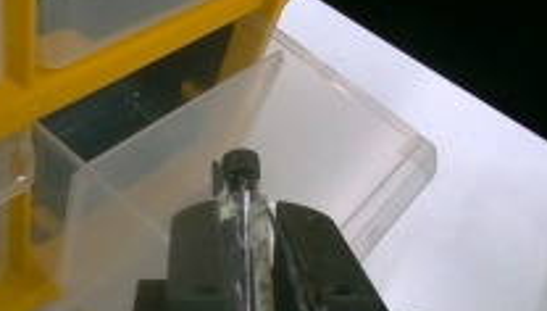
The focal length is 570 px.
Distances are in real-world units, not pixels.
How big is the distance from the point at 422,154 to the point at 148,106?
0.483 ft

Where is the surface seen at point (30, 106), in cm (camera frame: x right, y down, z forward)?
(-6.9, -1.4, 15.6)

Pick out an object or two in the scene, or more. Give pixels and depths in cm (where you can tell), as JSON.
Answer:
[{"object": "black screw cap", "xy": [240, 167], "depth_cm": 9.9}, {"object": "clear plastic rectangular drawer", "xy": [319, 143]}]

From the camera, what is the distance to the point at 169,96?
0.298m

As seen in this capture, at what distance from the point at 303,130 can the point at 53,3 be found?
5.21 inches

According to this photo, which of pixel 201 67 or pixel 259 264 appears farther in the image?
pixel 201 67

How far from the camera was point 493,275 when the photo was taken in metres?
0.344

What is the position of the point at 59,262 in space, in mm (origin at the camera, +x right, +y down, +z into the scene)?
(-79, 39, 199)

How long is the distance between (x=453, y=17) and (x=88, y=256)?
797 mm

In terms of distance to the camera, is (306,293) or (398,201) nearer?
(306,293)

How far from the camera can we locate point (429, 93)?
1.510 ft

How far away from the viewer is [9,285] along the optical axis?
0.208m

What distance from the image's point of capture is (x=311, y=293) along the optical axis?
0.077m

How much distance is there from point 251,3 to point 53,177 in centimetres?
11.1

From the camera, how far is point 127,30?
179mm

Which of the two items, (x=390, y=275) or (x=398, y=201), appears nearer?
(x=398, y=201)

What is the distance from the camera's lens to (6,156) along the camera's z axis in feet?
0.510

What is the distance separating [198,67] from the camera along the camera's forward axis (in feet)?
0.918
